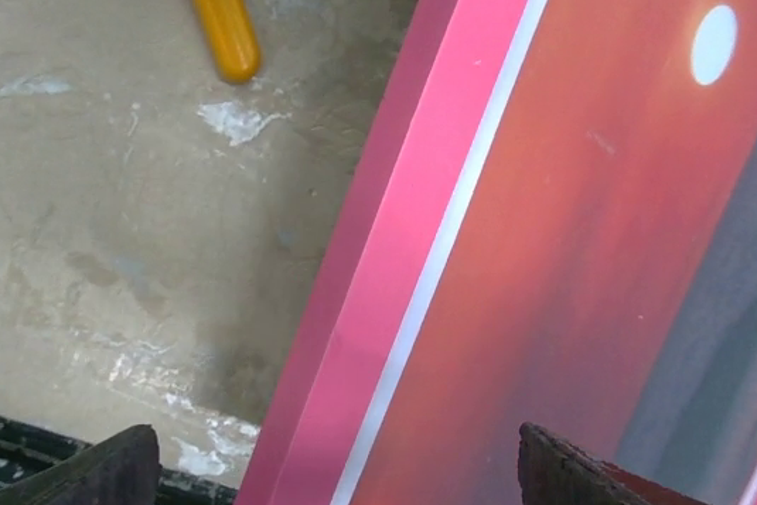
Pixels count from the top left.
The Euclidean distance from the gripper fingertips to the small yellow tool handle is 0.153 m.
